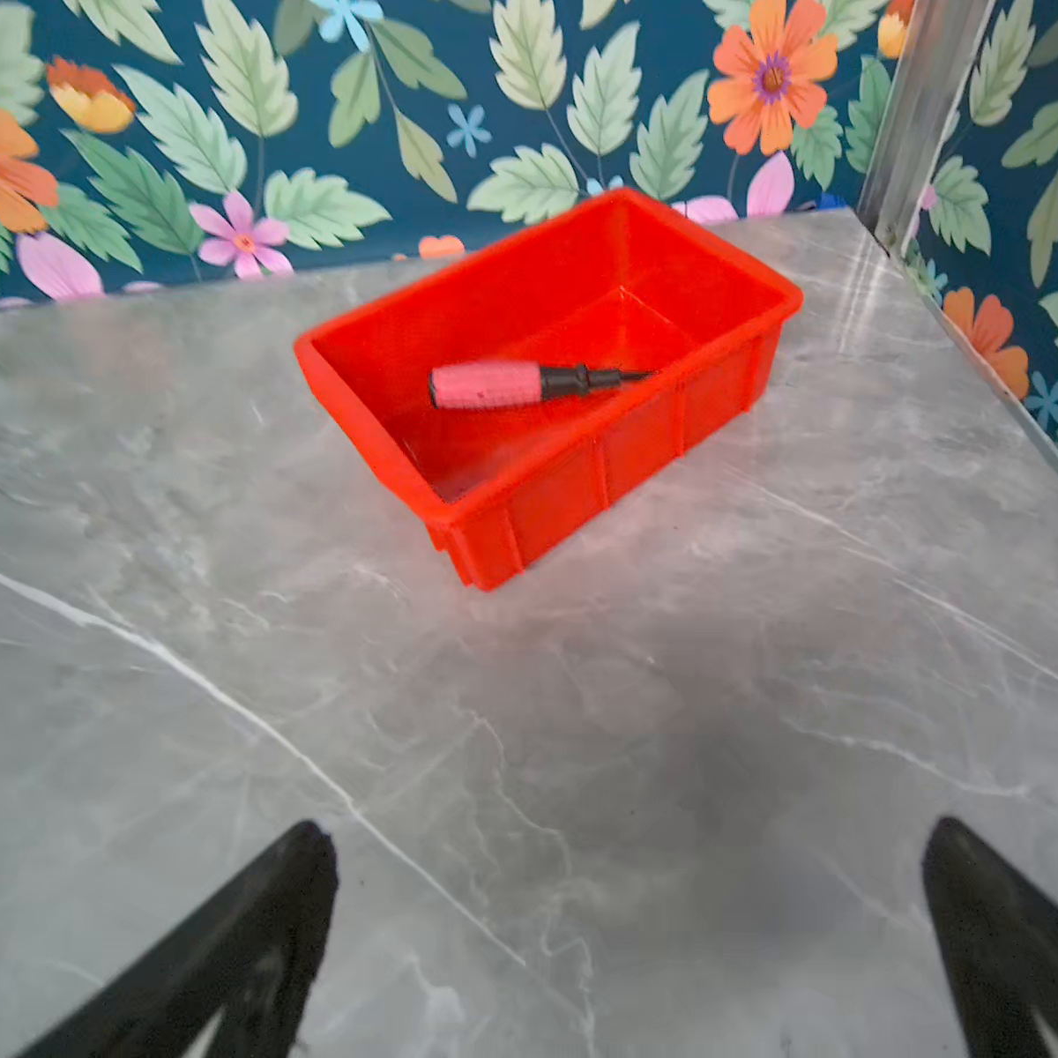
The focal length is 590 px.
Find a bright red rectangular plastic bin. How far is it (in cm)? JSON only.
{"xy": [608, 288], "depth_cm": 36.0}
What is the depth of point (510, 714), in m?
0.222
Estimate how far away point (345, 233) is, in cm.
41.7
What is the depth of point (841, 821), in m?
0.198
